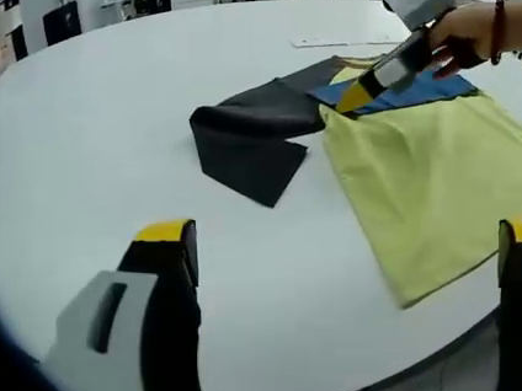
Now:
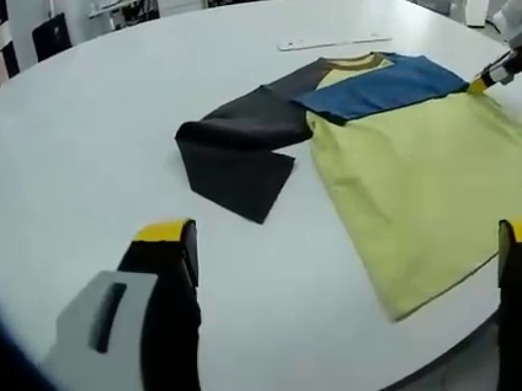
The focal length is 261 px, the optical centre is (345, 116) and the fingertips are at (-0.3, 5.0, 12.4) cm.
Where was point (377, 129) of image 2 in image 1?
[388, 125]
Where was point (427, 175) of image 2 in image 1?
[436, 169]
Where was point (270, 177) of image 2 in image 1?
[282, 164]
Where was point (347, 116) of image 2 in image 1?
[359, 111]
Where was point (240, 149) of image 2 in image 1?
[254, 136]
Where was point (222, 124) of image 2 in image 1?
[236, 111]
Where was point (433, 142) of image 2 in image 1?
[443, 139]
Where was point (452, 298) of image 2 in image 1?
[459, 287]
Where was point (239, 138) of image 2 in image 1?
[253, 125]
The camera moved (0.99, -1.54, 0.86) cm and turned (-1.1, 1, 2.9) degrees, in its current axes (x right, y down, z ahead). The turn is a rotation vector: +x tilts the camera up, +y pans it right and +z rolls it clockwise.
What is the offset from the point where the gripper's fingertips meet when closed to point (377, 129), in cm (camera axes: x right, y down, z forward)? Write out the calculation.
In image 1: (388, 125)
Lens distortion: too large to triangulate
Depth by eye ≈ 33.9 cm
Right of the camera = (x − centre x) × depth ÷ focal length = (377 − 345) × 33.9 ÷ 261 = 4.2 cm
Down from the camera = (y − centre y) × depth ÷ focal length = (129 − 116) × 33.9 ÷ 261 = 1.7 cm
From the fingertips = (right, down, depth) − fingertips = (4.2, 1.7, 33.9) − (-0.3, 5.0, 12.4) = (4.5, -3.3, 21.5) cm
If I closed now, would that point be between the fingertips? no
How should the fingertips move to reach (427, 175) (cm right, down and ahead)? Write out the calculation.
In image 1: (436, 169)
Lens distortion: small
With the camera's turn undone = (436, 169) rotated by (1.1, -1, -2.9) degrees = (433, 159)
Shift in y = 159 − 175 = -16 px
Pixels from centre = 159 − 116 = 43 px
Depth = (focal length × move down − pixels from centre × move ahead) ÷ shift = (261 × (-1.54) − 43 × 0.86) ÷ (-16) = (-401.94 − 36.98) ÷ (-16) = -438.92 ÷ (-16) = 27.4 cm
Right of the camera ≈ 9.2 cm
Down from the camera ≈ 6.5 cm
From the fingertips = (right, down, depth) − fingertips = (9.2, 6.5, 27.4) − (-0.3, 5.0, 12.4) = (9.5, 1.5, 15.0) cm
If I closed now, would that point be between the fingertips? no
